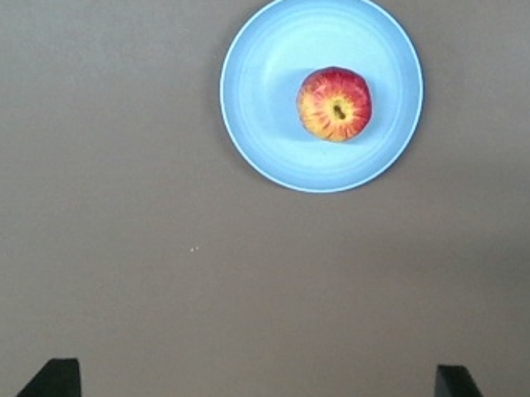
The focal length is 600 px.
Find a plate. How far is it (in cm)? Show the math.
Position in the image: (261, 89)
Edge pixels: (219, 91), (423, 91)
Span in pixels = 423 − 219 = 204 px
Physical span ≈ 20.2 cm
Distance = focal length × physical span ÷ span in pixels = 600 × 20.2 ÷ 204 = 59.4 cm
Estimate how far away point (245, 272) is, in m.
0.64
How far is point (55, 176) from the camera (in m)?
0.63
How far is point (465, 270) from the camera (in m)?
0.64
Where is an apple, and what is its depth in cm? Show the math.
Position in the image: (335, 104)
Edge pixels: (298, 105), (371, 105)
Span in pixels = 371 − 298 = 73 px
Physical span ≈ 6.8 cm
Distance = focal length × physical span ÷ span in pixels = 600 × 6.8 ÷ 73 = 55.9 cm
